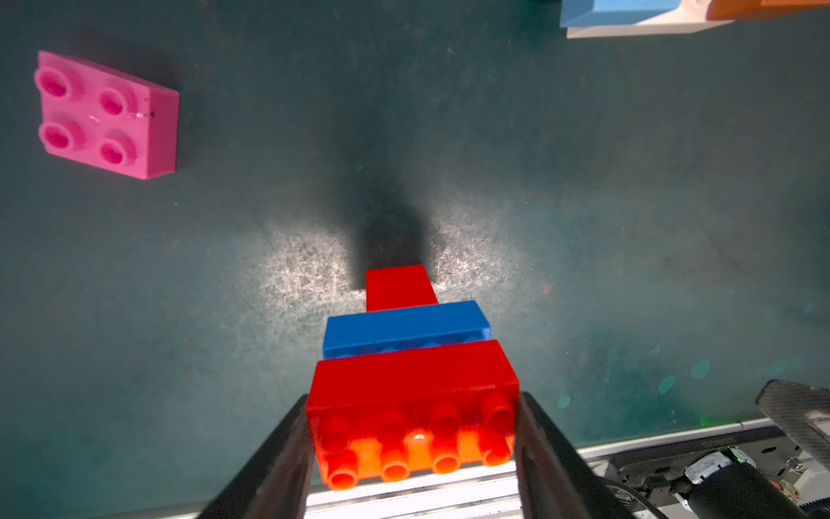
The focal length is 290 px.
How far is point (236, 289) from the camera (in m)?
0.148
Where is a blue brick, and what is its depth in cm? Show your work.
Position in the image: (454, 323)
Edges: (324, 338), (486, 319)
Span in pixels = √((486 - 324)² + (338 - 319)²) = 163 px
Real span ≈ 5.6 cm
Depth = focal length · real span / span in pixels = 290 · 5.6 / 163 = 10.0 cm
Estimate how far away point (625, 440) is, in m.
0.235
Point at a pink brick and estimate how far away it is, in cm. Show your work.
Position in the image: (110, 116)
Edges: (91, 164), (117, 71)
Span in pixels = √((117 - 91)² + (164 - 71)²) = 97 px
Real span ≈ 3.4 cm
Depth = focal length · real span / span in pixels = 290 · 3.4 / 97 = 10.2 cm
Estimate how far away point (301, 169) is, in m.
0.132
